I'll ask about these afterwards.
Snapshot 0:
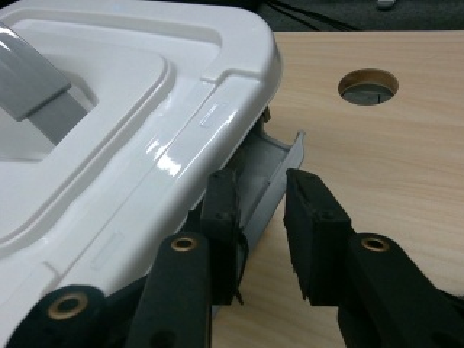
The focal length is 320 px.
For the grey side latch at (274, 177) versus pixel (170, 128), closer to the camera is pixel (170, 128).
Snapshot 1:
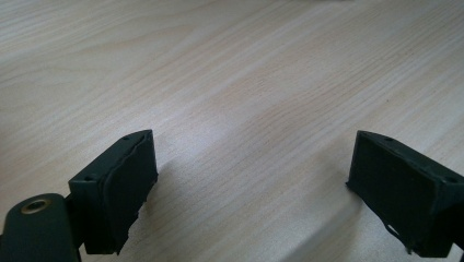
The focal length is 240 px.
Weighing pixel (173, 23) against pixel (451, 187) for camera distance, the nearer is pixel (451, 187).
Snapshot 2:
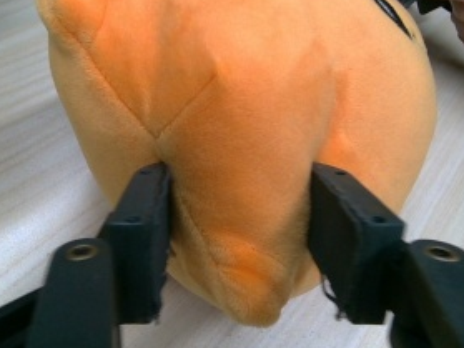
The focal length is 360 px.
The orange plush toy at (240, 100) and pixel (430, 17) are 15.0 inches apart.
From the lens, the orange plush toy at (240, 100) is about 3.2 inches away.
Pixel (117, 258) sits 2.7 inches from the camera.
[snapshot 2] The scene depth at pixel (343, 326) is 6.4 inches.
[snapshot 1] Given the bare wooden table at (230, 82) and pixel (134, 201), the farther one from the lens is the bare wooden table at (230, 82).
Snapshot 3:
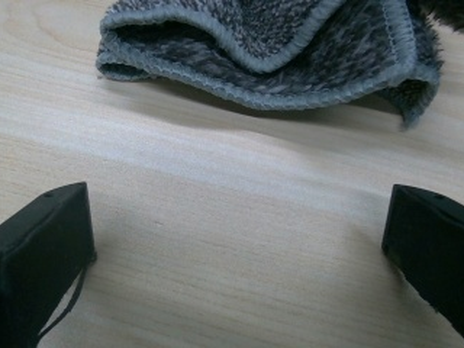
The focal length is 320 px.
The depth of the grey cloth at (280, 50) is 4.3 inches.
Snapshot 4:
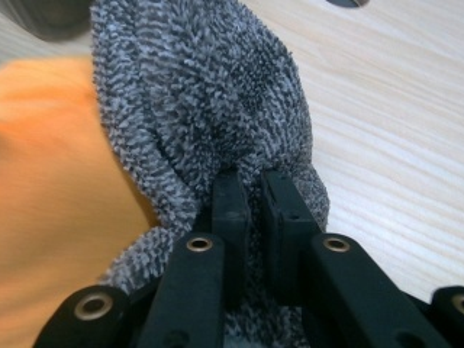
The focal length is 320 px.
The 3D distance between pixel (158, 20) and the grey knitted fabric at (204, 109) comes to 1.1 inches.
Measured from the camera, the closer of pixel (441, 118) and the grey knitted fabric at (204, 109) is the grey knitted fabric at (204, 109).
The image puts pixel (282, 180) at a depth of 3.8 inches.
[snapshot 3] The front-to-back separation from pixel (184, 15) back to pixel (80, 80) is 1.1 inches.
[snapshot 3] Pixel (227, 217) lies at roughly 4.2 inches from the camera.
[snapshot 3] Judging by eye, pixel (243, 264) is 3.9 inches from the camera.
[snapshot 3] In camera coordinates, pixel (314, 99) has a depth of 4.3 inches.
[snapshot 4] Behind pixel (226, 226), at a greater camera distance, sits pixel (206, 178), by 1.0 inches.
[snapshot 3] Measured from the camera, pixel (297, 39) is 4.1 inches away.
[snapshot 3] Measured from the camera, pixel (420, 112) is 4.8 inches away.
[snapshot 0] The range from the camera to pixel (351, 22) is 55.4 inches.
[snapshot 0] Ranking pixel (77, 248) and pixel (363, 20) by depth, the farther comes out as pixel (363, 20).
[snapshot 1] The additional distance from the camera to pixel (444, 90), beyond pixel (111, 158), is 2.0 inches.
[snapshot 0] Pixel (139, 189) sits 3.9 inches from the camera.
